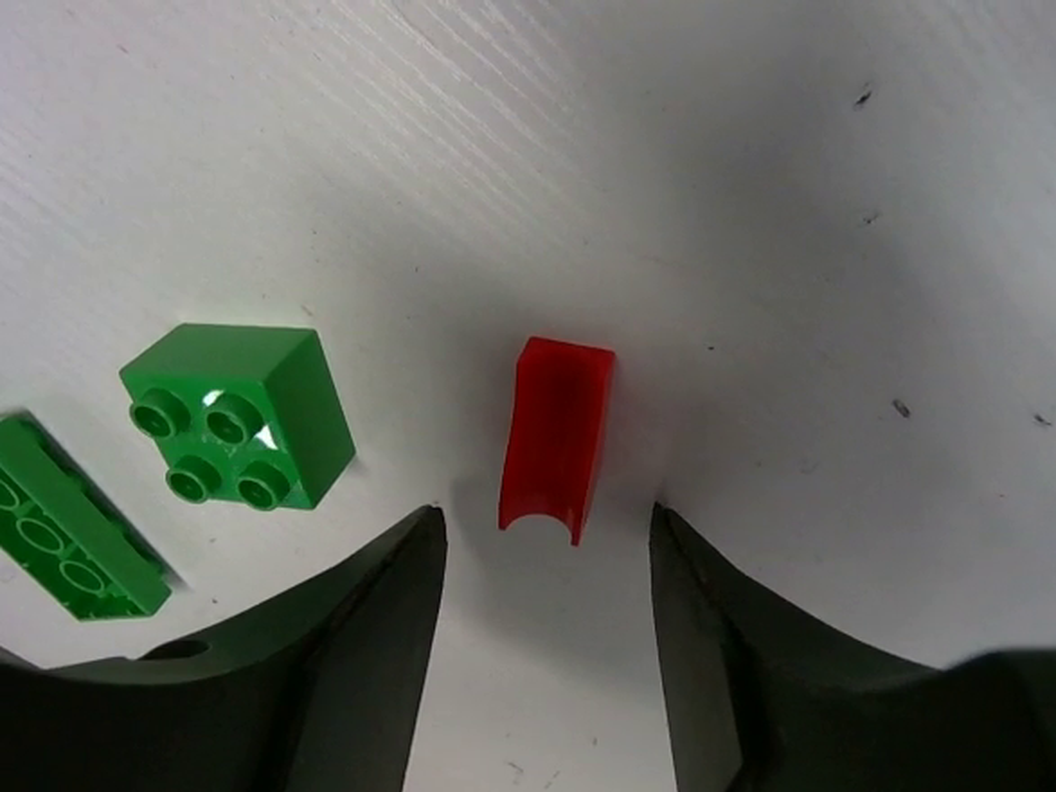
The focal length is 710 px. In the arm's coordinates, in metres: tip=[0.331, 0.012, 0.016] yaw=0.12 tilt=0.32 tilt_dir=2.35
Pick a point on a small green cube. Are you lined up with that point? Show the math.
Small green cube: pixel (238, 404)
Where the gripper would land: (552, 504)
Gap right in the image ~ -0.054 m
Gap up in the image ~ 0.032 m
Image right, in the arm's axes = (cos(yaw), sin(yaw)) = (cos(0.12), sin(0.12)) = (0.993, 0.120)
Image up, in the arm's axes = (-sin(yaw), cos(yaw)) = (-0.120, 0.993)
Move = gap right * image right + gap up * image up = -0.054 * (0.993, 0.120) + 0.032 * (-0.120, 0.993) = (-0.057, 0.025) m
Target = tip + move = (0.331, 0.012) + (-0.057, 0.025) = (0.274, 0.037) m
Distance to move = sqrt((-0.057)**2 + 0.025**2) = 0.062 m
Lined up (within 0.02 m)? 0.062 >= 0.02, so no
